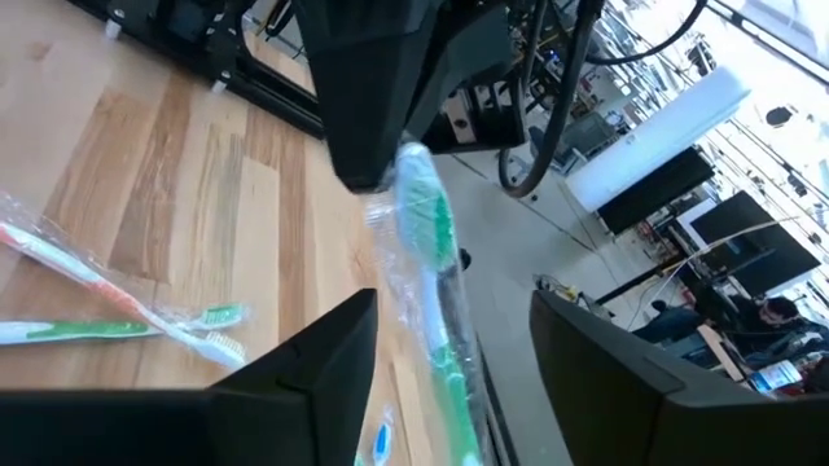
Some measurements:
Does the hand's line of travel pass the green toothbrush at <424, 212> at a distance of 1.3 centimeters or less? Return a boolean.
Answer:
False
